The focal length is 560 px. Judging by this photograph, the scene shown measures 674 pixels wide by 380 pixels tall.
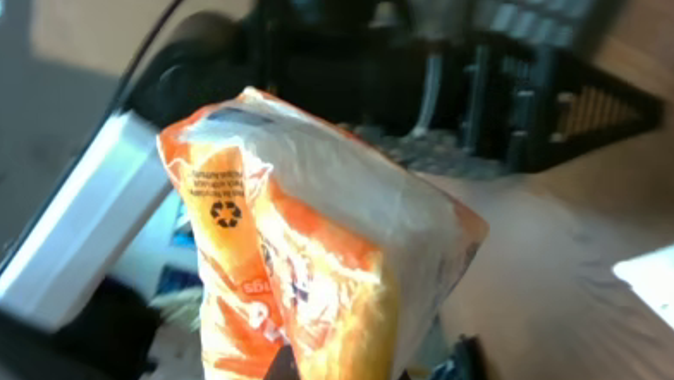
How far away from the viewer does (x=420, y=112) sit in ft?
1.041

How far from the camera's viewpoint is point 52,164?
396.5cm

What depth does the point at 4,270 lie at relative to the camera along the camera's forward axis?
384mm

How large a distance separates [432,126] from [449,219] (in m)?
0.246

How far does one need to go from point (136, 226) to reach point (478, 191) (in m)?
0.493

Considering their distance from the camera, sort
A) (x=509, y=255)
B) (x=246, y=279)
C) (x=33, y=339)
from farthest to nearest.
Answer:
1. (x=509, y=255)
2. (x=33, y=339)
3. (x=246, y=279)

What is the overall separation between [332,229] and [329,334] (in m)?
0.013

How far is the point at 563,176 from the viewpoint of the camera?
56.7 centimetres

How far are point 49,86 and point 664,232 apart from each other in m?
3.963

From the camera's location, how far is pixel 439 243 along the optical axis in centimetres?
7.6

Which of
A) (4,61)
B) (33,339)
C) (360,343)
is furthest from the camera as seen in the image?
(4,61)

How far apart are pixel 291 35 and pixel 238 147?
23.6 cm

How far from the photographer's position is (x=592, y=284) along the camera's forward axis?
1.589 feet

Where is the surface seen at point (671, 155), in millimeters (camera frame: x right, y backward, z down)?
(266, -435, -27)

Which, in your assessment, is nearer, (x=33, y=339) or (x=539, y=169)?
(x=539, y=169)

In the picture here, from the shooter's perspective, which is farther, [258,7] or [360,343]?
[258,7]

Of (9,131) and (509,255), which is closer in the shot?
(509,255)

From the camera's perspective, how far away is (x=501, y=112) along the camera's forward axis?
0.297 meters

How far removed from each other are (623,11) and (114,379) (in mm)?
564

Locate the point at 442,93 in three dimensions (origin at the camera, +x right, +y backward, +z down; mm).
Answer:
(60, -314, -55)

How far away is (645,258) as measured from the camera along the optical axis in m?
0.396

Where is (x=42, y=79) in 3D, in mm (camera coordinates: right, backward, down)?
(-1930, -3652, -723)

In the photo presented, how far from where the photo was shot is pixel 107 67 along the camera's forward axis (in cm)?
84.1
